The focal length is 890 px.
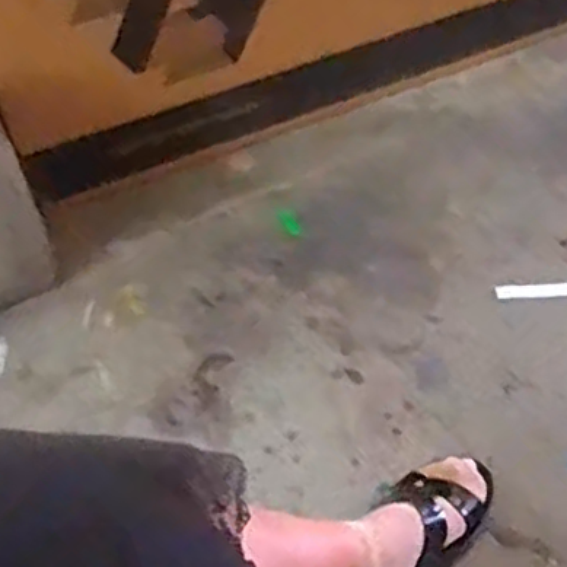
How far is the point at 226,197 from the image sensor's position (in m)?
1.144

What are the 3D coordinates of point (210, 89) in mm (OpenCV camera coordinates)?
(-85, -231, 1069)

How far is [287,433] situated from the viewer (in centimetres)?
93.0

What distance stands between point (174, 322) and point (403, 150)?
37.2cm

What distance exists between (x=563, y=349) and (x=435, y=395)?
0.500 ft

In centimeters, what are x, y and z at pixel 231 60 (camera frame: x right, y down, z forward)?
(-6.0, -26.2, 104.8)

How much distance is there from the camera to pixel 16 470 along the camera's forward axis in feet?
1.542

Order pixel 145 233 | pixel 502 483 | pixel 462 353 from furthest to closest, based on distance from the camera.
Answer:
pixel 145 233 → pixel 462 353 → pixel 502 483

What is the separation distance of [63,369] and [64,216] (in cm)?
21.1

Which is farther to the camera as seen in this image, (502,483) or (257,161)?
(257,161)

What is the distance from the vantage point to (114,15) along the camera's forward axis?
0.945 metres

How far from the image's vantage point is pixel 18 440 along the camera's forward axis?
1.568ft

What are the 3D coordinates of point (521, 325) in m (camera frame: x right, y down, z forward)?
(0.266, 0.047, 0.986)

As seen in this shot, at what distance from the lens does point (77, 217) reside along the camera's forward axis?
1.112m

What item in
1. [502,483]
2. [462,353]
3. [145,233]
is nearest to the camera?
[502,483]

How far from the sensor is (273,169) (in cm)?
114.8

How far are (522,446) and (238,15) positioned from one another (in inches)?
22.22

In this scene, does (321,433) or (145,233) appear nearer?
(321,433)

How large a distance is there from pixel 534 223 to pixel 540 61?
308 millimetres

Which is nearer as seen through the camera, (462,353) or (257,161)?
(462,353)

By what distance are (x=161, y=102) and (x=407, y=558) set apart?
0.588 m

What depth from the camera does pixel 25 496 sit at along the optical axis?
0.466 m

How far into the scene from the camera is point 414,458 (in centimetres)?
90.6
